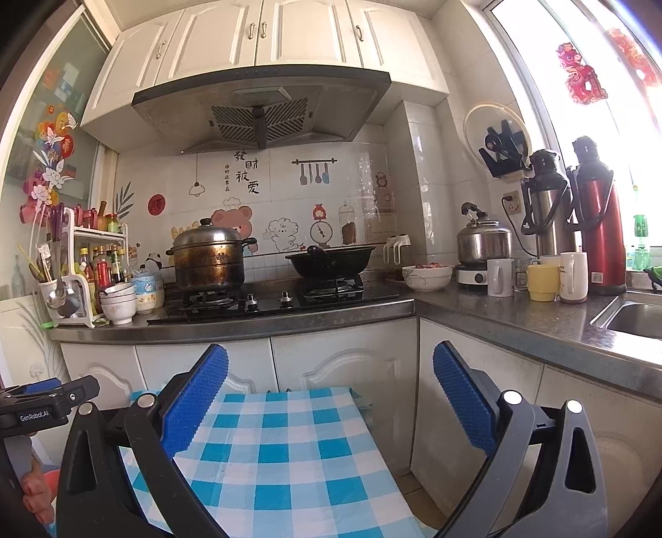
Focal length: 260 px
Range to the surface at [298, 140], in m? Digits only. 1.092
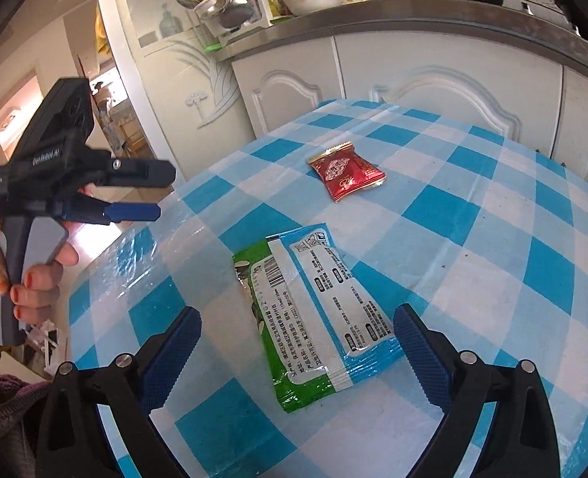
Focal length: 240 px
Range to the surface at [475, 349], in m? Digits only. 0.099
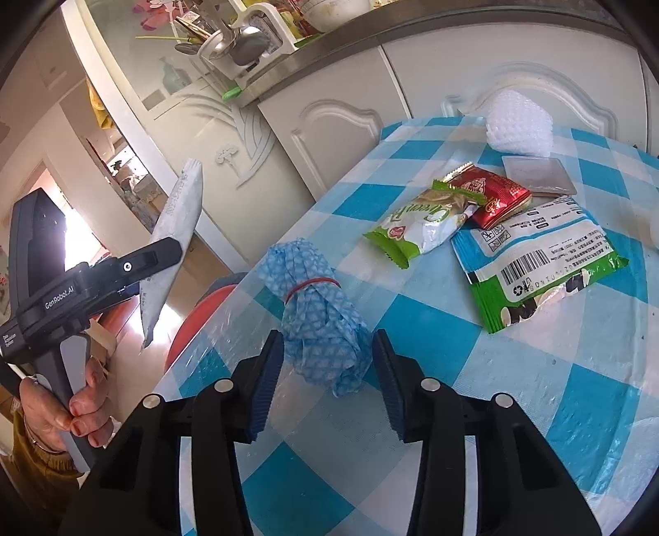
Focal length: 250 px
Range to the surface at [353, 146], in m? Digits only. 0.497
